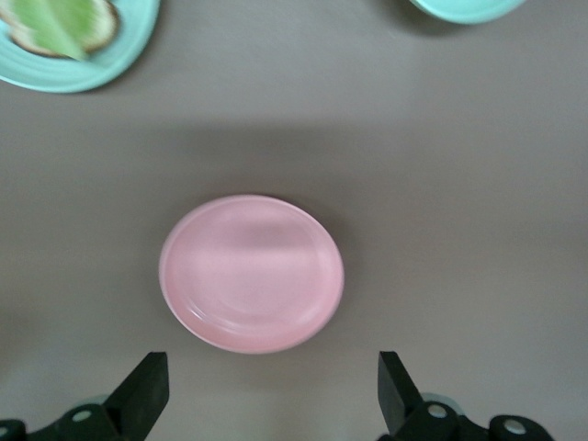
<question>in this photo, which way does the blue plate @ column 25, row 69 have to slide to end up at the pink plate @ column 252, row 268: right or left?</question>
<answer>right</answer>
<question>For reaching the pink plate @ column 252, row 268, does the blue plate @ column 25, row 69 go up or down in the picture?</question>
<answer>down</answer>
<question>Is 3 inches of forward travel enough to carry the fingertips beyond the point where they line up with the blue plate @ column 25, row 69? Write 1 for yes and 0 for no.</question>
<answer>0</answer>
